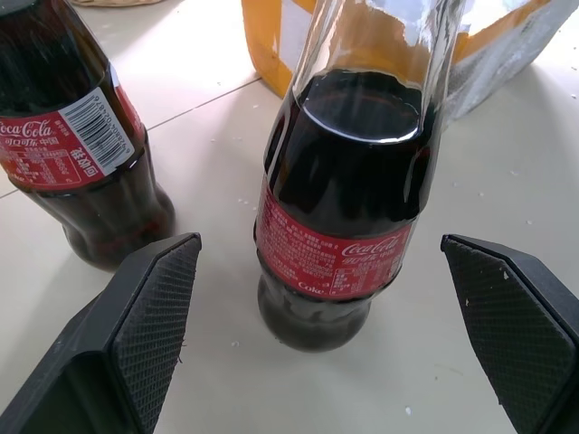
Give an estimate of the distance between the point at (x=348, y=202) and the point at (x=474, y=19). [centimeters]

roughly 17.3 centimetres

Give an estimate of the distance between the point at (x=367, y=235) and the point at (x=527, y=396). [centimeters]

roughly 4.8 centimetres

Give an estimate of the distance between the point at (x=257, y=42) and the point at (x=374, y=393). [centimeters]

roughly 24.5 centimetres

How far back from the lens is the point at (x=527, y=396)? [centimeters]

About 6.7 centimetres from the camera.

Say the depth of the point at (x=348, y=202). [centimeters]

It's about 9.0 centimetres away.

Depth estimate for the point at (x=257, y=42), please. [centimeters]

It's about 26.5 centimetres away.

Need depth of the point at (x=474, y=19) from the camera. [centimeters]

Estimated at 19.5 centimetres.

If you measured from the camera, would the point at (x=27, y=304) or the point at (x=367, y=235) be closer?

The point at (x=367, y=235).

